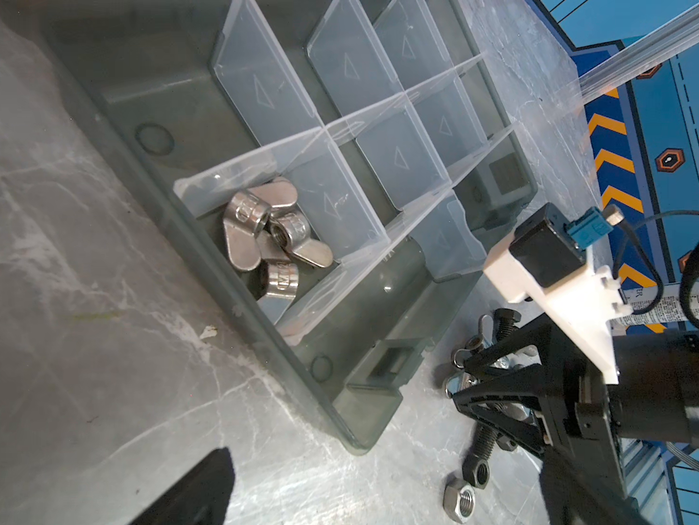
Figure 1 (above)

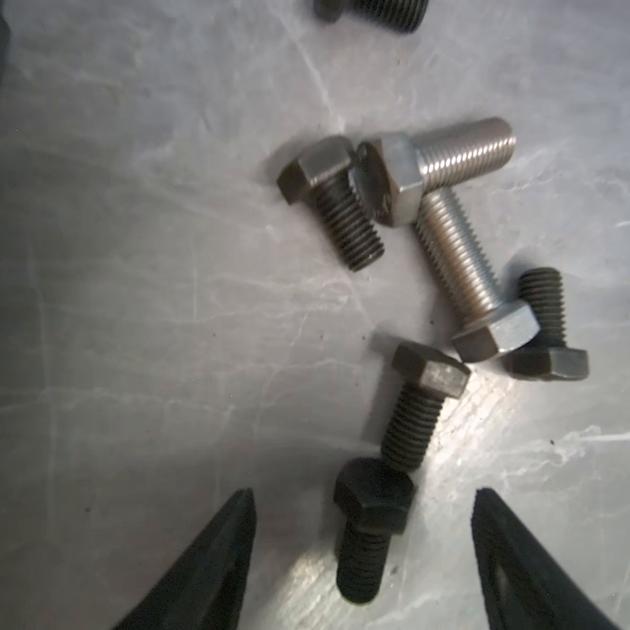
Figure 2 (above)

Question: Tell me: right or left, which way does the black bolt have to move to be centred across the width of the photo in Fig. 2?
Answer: left

